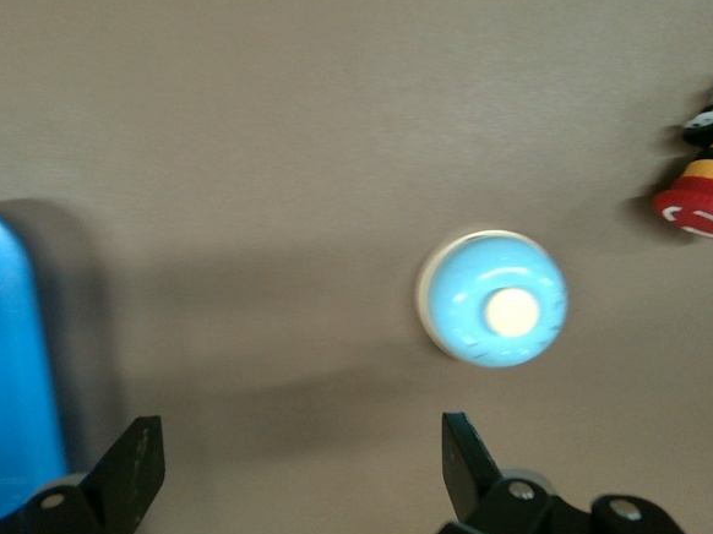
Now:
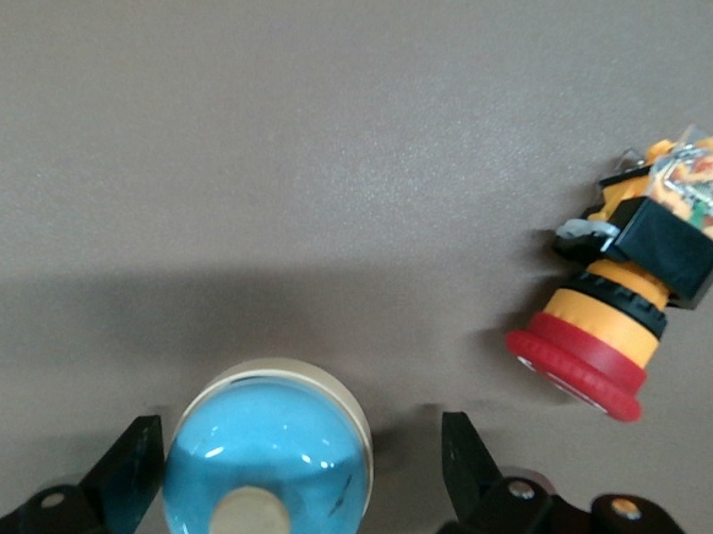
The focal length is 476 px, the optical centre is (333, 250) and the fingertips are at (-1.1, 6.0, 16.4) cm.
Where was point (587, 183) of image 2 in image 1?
[704, 90]
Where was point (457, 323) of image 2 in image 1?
[613, 195]
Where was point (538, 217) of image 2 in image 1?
[668, 117]
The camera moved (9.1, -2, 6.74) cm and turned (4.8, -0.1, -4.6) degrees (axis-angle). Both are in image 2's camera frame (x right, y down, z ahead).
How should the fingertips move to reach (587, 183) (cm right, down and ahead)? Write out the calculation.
Match in image 1: (704, 90)
Lens distortion: small
Corrected for the turn = (704, 90) rotated by (-4.8, 0.1, 4.6) degrees = (707, 162)
Parallax in x = 707 - 587 = 120 px
Pixels from centre = 707 - 333 = 374 px
Depth = (focal length * move right - pixels from centre * move ahead) / parallax = (476 * 9.1 - 374 * 6.74) / 120 = (4331.6 - 2520.76) / 120 = 1810.84 / 120 = 15.1 cm
Right of the camera = (x - centre x) * depth / focal length = (587 - 333) * 15.1 / 476 = 8.1 cm
Down from the camera = (y - centre y) * depth / focal length = (183 - 250) * 15.1 / 476 = -2.1 cm
Offset = (right, down, depth) - fingertips = (8.1, -2.1, 15.1) - (-1.1, 6.0, 16.4) = (9.2, -8.1, -1.3) cm
If I closed now, would that point be between the fingertips? no
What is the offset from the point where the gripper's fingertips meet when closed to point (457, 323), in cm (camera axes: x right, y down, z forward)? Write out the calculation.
Match in image 1: (613, 195)
Lens distortion: small
Corrected for the turn = (613, 195) rotated by (-4.8, 0.1, 4.6) degrees = (615, 258)
Parallax in x = 615 - 457 = 158 px
Pixels from centre = 615 - 333 = 282 px
Depth = (focal length * move right - pixels from centre * move ahead) / parallax = (476 * 9.1 - 282 * 6.74) / 158 = (4331.6 - 1900.68) / 158 = 2430.92 / 158 = 15.4 cm
Right of the camera = (x - centre x) * depth / focal length = (457 - 333) * 15.4 / 476 = 4.0 cm
Down from the camera = (y - centre y) * depth / focal length = (323 - 250) * 15.4 / 476 = 2.4 cm
Offset = (right, down, depth) - fingertips = (4.0, 2.4, 15.4) - (-1.1, 6.0, 16.4) = (5.1, -3.6, -1.0) cm
If I closed now, would that point be between the fingertips? no
